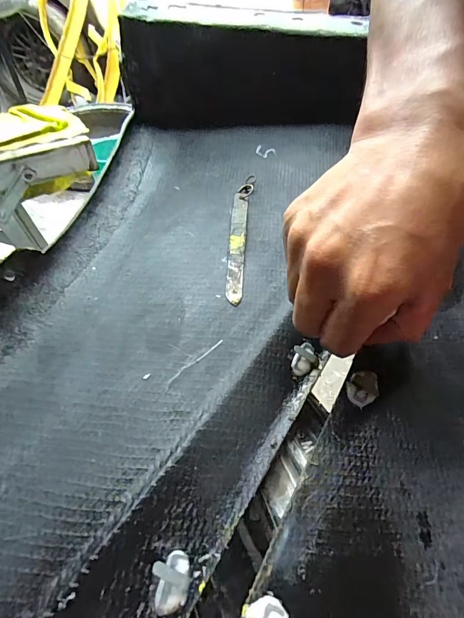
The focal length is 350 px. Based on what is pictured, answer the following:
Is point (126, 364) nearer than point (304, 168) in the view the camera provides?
Yes

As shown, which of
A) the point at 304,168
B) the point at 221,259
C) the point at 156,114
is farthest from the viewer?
the point at 156,114

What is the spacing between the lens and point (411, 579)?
15.1cm

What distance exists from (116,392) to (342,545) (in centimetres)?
13.9

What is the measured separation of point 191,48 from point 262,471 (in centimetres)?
36.5

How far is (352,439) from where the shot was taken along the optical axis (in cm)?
18.3

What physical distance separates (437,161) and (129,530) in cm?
21.6

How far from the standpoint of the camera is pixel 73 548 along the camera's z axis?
0.17 metres

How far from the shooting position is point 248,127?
34.4 cm

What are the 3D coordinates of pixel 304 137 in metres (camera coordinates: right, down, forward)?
(0.073, -0.172, 0.333)

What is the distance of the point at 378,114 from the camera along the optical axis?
175 millimetres

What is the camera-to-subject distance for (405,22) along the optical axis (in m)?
0.18

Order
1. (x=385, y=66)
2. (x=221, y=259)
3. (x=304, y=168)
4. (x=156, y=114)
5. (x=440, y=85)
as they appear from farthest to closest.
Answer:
1. (x=156, y=114)
2. (x=304, y=168)
3. (x=221, y=259)
4. (x=385, y=66)
5. (x=440, y=85)

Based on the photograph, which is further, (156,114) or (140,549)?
(156,114)

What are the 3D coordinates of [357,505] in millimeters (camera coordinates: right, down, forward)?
(59, 90, 166)

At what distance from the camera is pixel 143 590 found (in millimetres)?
161

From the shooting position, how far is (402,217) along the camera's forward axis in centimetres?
14.5

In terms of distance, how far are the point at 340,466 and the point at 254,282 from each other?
0.418 ft

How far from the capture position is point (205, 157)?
33.0 cm

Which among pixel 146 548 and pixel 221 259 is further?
pixel 221 259

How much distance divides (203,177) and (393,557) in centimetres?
29.7

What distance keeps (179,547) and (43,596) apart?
5.5cm

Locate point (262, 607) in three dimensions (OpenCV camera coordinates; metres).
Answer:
(0.013, 0.115, 0.144)
